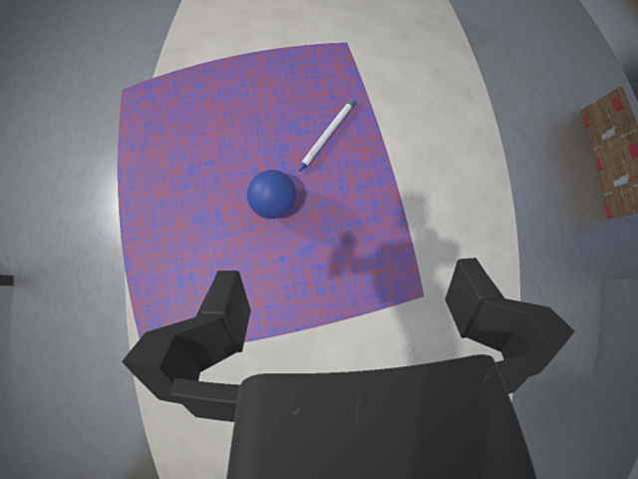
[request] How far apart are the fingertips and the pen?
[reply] The pen sits 28.6 cm from the gripper's fingertips.
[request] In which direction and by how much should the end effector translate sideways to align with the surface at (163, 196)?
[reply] Laterally, the surface at (163, 196) lies away from the gripper tips by 21.5 cm to the left.
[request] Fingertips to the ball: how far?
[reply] The separation between the fingertips and the ball measures 19.7 cm.
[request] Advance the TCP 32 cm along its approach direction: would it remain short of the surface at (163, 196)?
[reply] No.
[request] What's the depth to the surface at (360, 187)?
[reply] The distance between the lens and the surface at (360, 187) is 35.8 cm.
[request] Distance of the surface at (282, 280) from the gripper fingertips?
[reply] Distance from the claw tips to the surface at (282, 280) is estimated at 22.9 cm.
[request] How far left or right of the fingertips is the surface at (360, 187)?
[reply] The left/right displacement of the surface at (360, 187) relative to the tool tip is 4.3 cm to the right.
